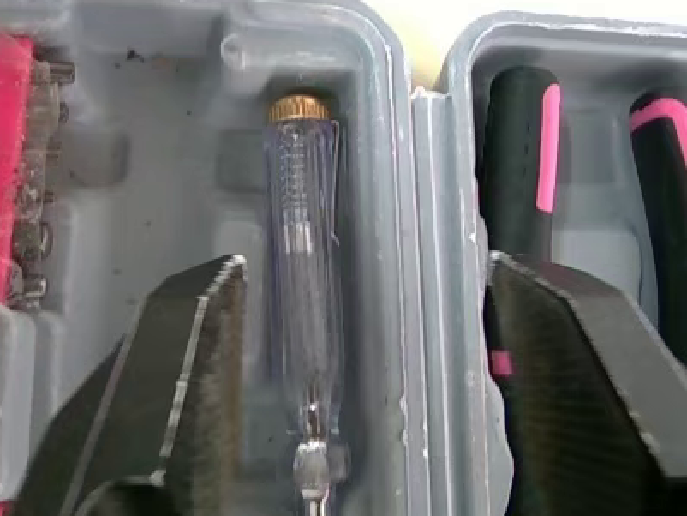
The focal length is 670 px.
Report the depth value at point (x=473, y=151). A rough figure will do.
12 cm.

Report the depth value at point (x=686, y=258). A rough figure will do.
13 cm.

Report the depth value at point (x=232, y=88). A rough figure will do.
12 cm.

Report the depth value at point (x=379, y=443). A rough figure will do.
11 cm.

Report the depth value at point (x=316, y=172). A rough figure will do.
12 cm.

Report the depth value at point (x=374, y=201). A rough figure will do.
12 cm.

